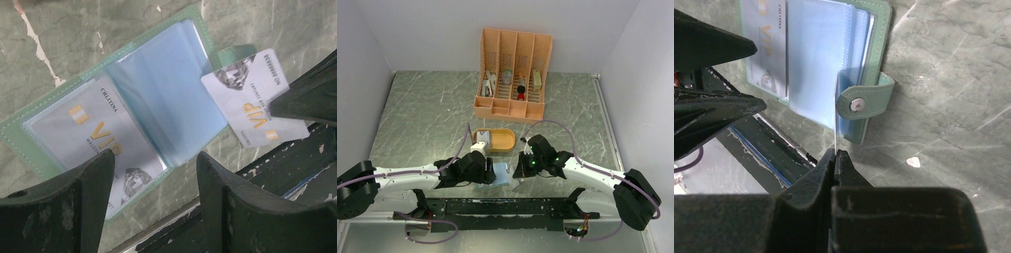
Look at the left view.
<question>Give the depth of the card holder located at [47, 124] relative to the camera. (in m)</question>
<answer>About 0.135 m.</answer>
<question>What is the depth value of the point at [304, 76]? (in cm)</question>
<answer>About 15.3 cm.</answer>
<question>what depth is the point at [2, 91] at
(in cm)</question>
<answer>About 13.2 cm.</answer>
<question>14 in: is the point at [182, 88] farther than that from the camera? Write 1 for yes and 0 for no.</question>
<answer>0</answer>
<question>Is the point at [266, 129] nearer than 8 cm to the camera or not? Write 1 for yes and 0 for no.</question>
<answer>0</answer>
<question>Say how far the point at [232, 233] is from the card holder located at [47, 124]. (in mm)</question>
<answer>About 118 mm.</answer>
